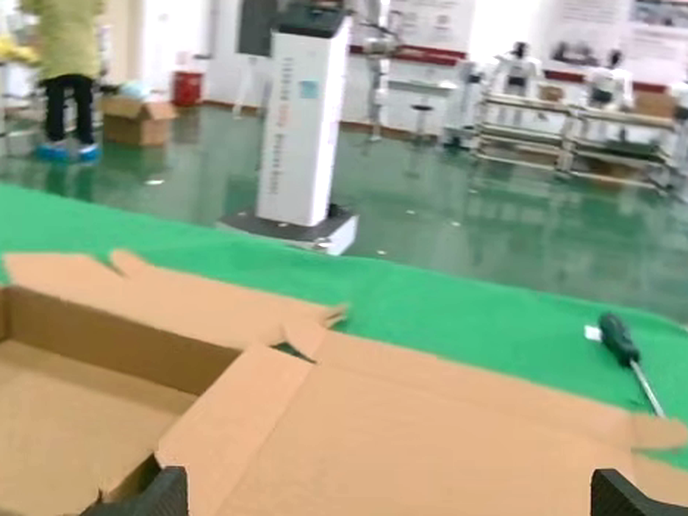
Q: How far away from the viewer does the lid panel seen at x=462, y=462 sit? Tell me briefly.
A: It's about 0.37 metres away.
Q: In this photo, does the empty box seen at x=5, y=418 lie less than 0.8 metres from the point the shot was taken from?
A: Yep
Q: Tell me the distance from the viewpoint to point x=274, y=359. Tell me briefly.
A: The camera is 0.42 metres from point x=274, y=359.
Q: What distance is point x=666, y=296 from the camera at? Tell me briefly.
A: The camera is 3.19 metres from point x=666, y=296.
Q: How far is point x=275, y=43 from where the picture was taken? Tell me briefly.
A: I'd estimate 2.44 metres.
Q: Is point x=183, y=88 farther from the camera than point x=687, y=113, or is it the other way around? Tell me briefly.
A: Point x=183, y=88 is deeper.
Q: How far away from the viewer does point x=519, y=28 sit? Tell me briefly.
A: Close to 6.30 metres.
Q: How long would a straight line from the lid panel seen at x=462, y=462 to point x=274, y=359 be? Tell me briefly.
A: About 0.15 metres, straight-line.
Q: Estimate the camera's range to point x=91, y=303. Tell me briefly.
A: It's about 0.50 metres away.
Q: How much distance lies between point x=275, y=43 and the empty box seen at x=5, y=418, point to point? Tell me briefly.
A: Around 2.27 metres.
